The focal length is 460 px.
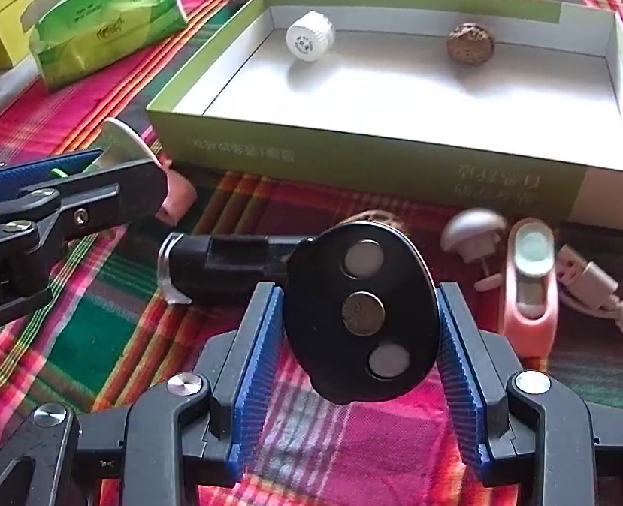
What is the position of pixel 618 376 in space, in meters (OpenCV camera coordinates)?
(0.107, 0.049, 0.135)

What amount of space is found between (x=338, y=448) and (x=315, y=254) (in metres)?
0.070

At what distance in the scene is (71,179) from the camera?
0.121 meters

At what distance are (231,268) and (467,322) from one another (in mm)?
95

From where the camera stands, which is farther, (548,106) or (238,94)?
(238,94)

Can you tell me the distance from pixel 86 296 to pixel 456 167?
0.173 metres

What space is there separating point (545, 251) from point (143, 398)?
0.134 metres

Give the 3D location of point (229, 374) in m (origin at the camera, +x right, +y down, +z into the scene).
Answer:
(-0.016, 0.024, 0.088)

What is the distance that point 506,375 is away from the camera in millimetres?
83

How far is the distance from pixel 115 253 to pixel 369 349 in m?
0.149

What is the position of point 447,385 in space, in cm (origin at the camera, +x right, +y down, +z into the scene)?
(3.0, 3.1, 9.9)

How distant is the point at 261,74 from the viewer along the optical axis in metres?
0.274

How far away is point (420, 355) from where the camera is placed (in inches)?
4.22

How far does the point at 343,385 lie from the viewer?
0.372ft

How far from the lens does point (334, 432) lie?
14.8cm

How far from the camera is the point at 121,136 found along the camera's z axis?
14.7 cm

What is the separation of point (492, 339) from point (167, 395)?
6.7cm

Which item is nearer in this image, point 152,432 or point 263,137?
point 152,432

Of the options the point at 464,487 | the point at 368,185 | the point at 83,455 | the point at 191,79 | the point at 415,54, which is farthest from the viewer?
the point at 415,54

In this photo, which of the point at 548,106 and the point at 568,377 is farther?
the point at 548,106

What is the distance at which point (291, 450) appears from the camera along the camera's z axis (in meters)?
0.146

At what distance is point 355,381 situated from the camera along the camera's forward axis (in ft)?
0.369

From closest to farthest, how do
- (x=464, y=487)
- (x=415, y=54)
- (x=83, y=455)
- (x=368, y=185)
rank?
1. (x=83, y=455)
2. (x=464, y=487)
3. (x=368, y=185)
4. (x=415, y=54)
